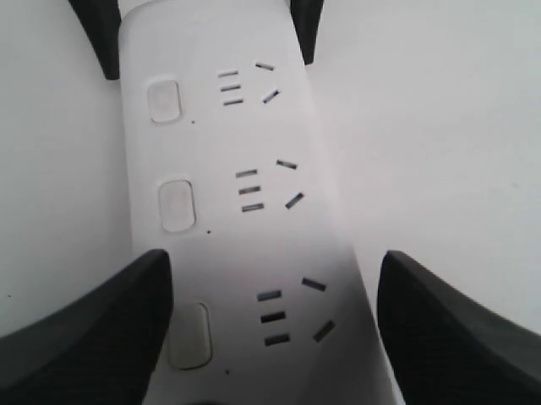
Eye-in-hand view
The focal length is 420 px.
From the end effector fingertips to the power strip at x=232, y=187 it is 43 mm.
